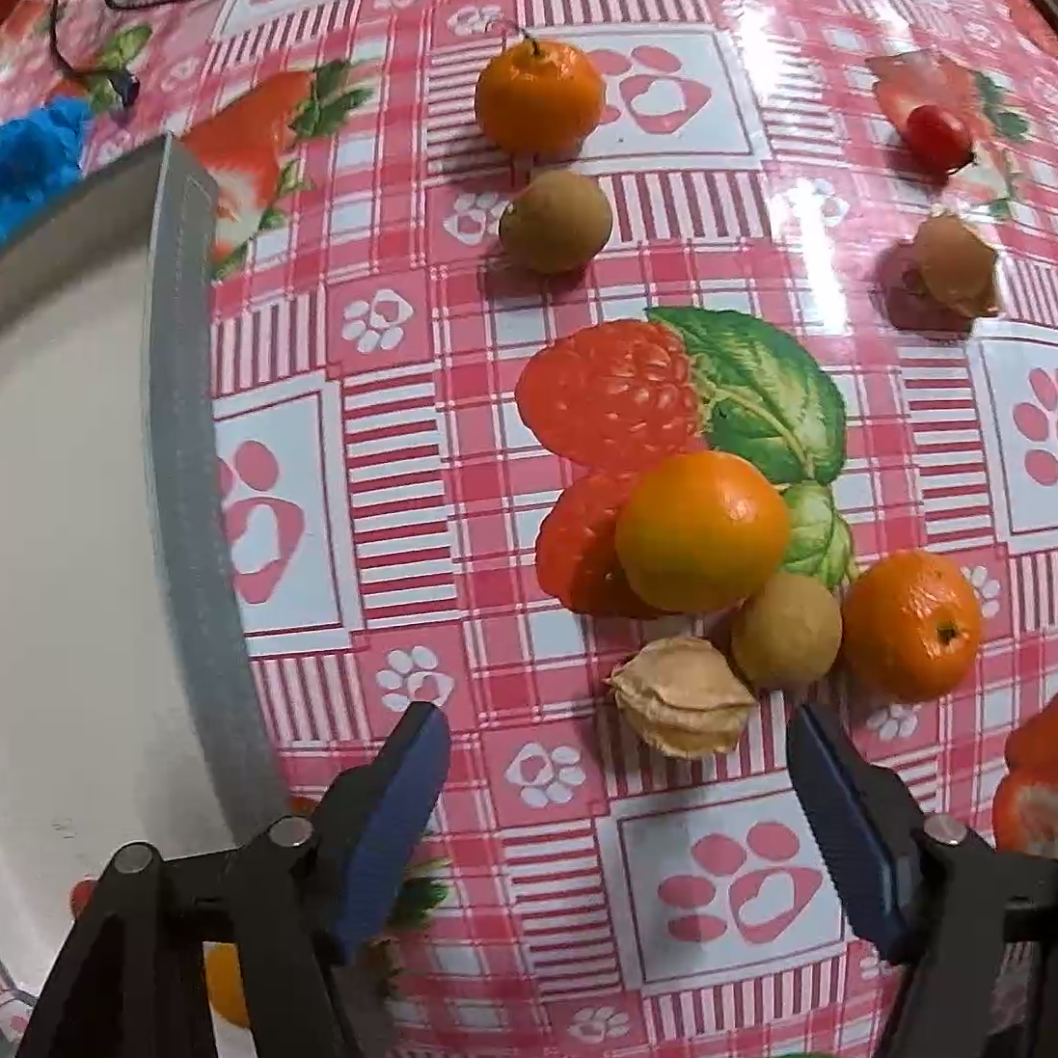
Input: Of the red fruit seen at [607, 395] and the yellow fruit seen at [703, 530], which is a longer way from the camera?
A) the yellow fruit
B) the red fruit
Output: B) the red fruit
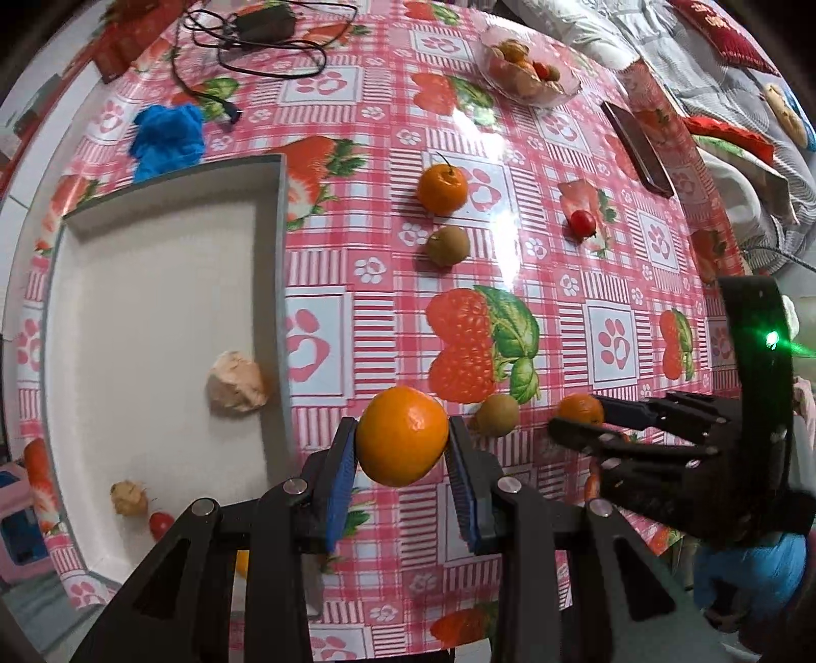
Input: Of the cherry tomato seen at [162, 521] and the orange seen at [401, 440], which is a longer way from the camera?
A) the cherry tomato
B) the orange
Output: A) the cherry tomato
